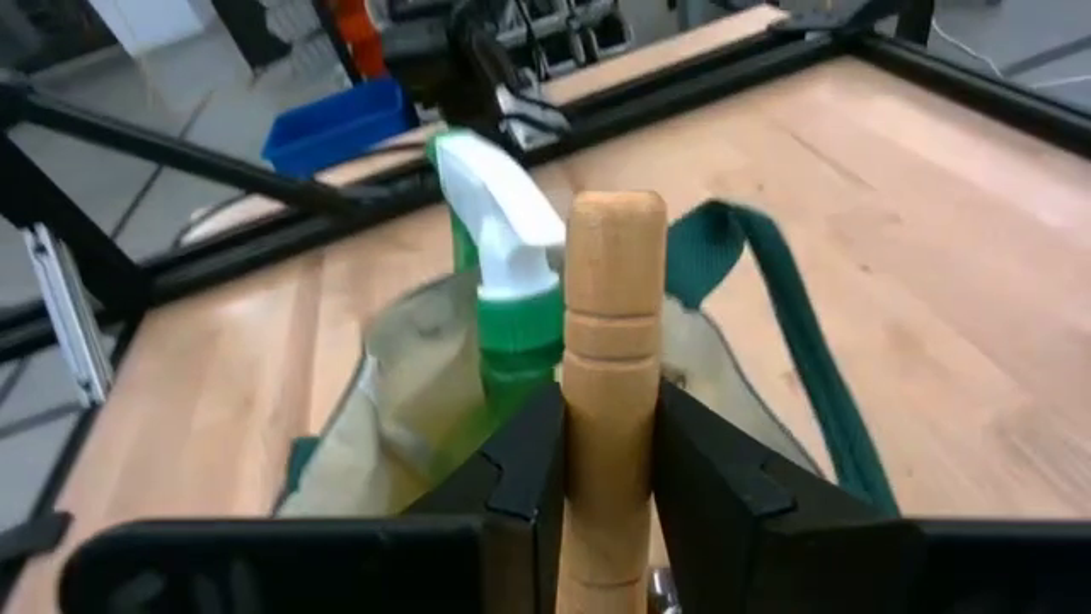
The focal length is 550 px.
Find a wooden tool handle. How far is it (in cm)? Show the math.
Location: (611, 324)
Endpoints: (567, 401), (656, 404)
Size in the image = √((656 − 567)² + (404 − 401)²) = 89 px
Actual size ≈ 1.5 cm
Depth = focal length × actual size ÷ size in the image = 550 × 1.5 ÷ 89 = 9.3 cm
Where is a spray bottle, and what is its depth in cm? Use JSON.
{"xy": [503, 256], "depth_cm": 16.1}
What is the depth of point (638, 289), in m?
0.086
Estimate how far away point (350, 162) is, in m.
0.638
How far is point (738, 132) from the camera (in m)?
0.480
